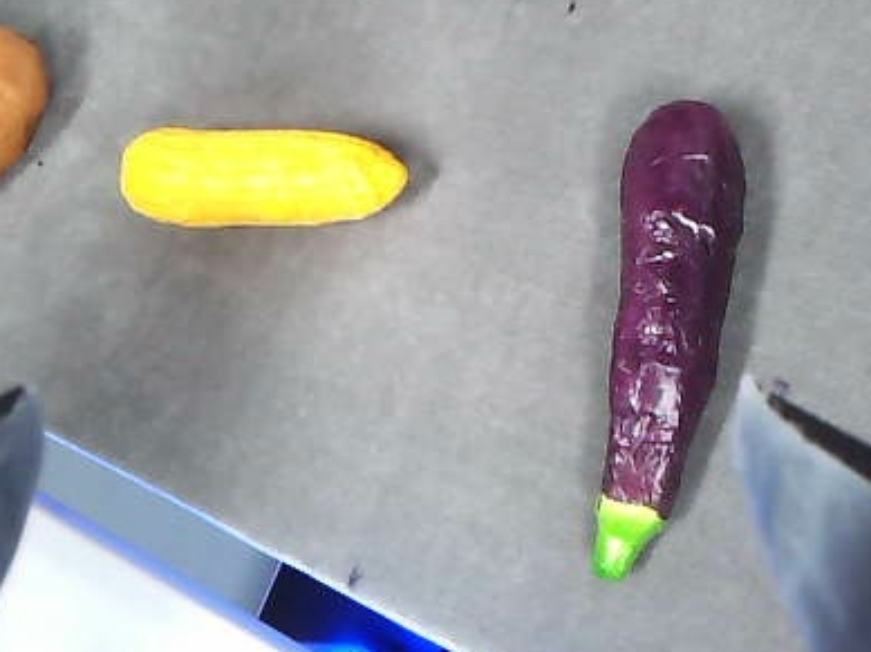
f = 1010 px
> How long does the eggplant measure from end to end, in inches? No need to be exact. Tell me briefly.
The physical length of the eggplant comes to roughly 6 inches.
> Confirm or deny: the eggplant is wider than 1 inch. Yes or no?
yes
